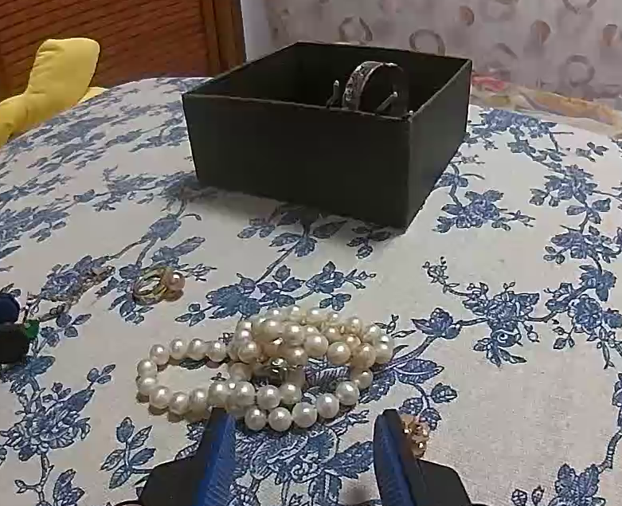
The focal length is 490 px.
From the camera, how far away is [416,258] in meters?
0.216

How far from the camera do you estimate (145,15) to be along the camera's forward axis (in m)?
1.090

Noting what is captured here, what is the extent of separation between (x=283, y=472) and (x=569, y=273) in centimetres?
15.3

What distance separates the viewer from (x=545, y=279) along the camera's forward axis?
7.88 inches

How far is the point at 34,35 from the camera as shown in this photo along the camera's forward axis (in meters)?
0.818

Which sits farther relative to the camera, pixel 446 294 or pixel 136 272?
pixel 136 272

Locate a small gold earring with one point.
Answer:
[417, 430]

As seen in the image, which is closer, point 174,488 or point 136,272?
point 174,488

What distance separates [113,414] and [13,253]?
14.9 cm

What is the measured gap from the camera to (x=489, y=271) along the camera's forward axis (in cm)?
20.7

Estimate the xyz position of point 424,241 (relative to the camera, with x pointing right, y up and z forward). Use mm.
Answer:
(53, 6, 227)

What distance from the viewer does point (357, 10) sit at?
2.037 metres

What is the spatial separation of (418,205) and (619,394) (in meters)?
0.135

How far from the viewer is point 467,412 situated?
5.88 inches

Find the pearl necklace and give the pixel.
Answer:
(271, 368)

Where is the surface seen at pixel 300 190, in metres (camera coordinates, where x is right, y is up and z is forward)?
(-0.005, 0.032, 0.251)

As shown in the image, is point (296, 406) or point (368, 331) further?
point (368, 331)

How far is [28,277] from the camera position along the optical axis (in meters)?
0.226

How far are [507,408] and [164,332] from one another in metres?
0.132
